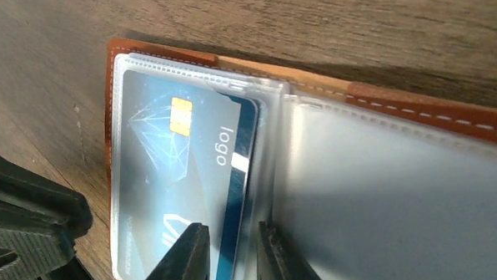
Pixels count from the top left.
Straight-line from the fingertips, is the card holder seen at <377, 179> further than 2 centimetres away? Answer yes or no. Answer: Yes.
Would a person carrying the blue credit card seen at <188, 134> over to the card holder seen at <377, 179> have to move it toward the right or the left side of the photo? Answer: right
To avoid the blue credit card seen at <188, 134>, does the gripper need to move down or up in the image? Answer: down
Would the fingertips stop short of being level with the blue credit card seen at <188, 134> if the gripper moved 3 centimetres the way it points? Answer yes or no. Answer: No.
